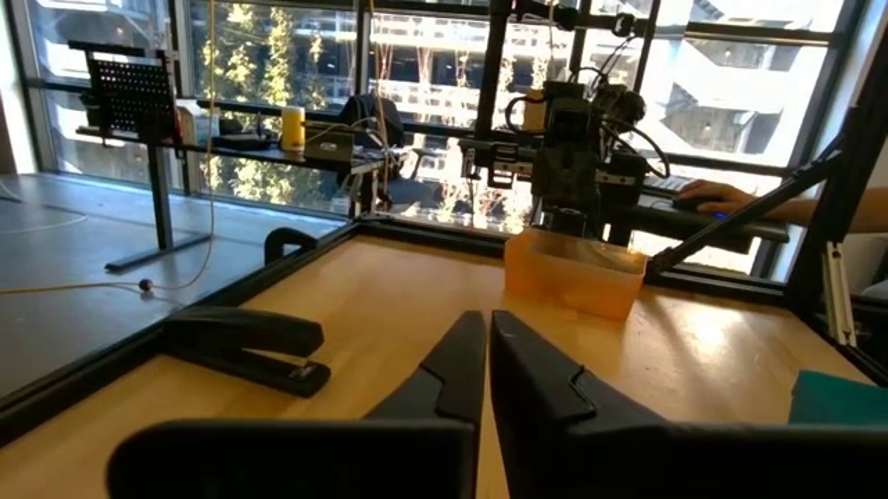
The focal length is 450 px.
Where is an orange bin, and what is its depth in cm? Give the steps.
Position in the image: (580, 272)
Endpoints: (506, 256), (639, 288)
Size in pixels = sqrt((639 - 506)^2 + (288 - 256)^2) = 137 px
True size ≈ 17.7 cm
Depth = focal length * true size / size in pixels = 450 * 17.7 / 137 = 58.1 cm
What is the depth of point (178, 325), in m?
0.40
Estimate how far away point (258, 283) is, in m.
0.55
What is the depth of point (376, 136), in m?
2.46
